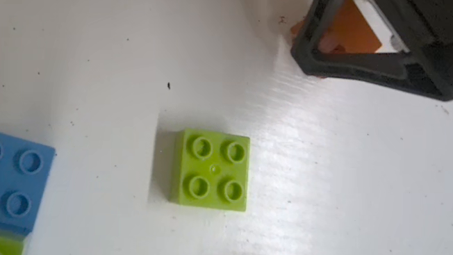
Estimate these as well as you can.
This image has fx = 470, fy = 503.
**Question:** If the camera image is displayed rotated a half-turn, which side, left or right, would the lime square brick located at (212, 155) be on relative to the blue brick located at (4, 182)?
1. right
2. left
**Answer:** 2. left

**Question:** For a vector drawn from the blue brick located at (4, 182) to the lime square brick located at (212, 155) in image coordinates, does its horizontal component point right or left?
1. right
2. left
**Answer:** 1. right

